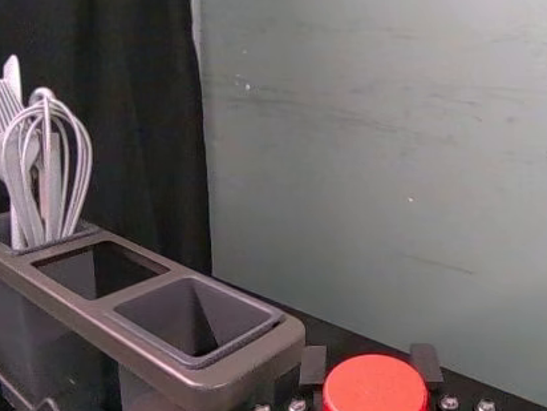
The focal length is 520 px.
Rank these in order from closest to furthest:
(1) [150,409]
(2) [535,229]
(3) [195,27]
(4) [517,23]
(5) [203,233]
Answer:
(1) [150,409]
(4) [517,23]
(2) [535,229]
(3) [195,27]
(5) [203,233]

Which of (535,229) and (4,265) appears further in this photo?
(535,229)

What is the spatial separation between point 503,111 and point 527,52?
7.9cm

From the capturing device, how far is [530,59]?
0.61 meters

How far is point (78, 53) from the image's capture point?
87.9 centimetres

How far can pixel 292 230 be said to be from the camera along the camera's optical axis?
3.055 ft

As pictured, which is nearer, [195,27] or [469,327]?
[469,327]

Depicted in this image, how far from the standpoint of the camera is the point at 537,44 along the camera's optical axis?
1.968ft

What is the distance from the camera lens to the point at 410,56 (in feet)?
2.32

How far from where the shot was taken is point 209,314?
269 mm

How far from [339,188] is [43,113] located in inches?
23.29

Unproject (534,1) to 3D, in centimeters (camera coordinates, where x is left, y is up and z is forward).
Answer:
(-31.7, 24.7, 58.9)

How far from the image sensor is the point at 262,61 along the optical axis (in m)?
0.88

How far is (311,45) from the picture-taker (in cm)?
81.0

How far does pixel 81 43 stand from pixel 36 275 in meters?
0.70

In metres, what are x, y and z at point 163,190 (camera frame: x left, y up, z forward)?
(0.203, 0.029, 1.012)

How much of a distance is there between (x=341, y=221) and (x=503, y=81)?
0.34 metres

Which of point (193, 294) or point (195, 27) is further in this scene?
point (195, 27)

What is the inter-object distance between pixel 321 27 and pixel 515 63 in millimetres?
301

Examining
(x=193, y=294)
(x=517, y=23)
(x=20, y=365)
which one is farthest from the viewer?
(x=517, y=23)

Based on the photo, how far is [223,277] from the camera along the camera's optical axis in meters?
1.08

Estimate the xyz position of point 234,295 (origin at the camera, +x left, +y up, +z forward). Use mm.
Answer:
(18, -42, 254)

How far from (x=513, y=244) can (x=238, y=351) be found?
0.58 meters
